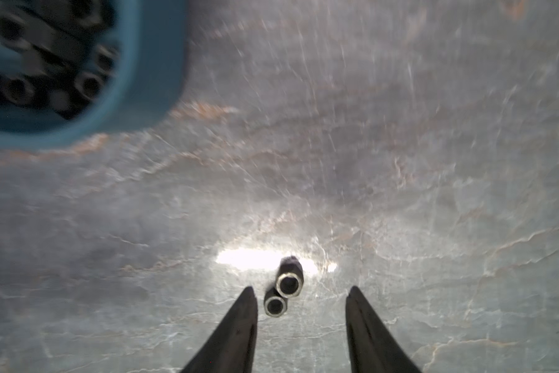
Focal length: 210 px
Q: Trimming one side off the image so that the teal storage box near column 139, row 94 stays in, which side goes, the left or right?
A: right
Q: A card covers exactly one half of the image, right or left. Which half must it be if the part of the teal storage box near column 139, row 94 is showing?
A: right
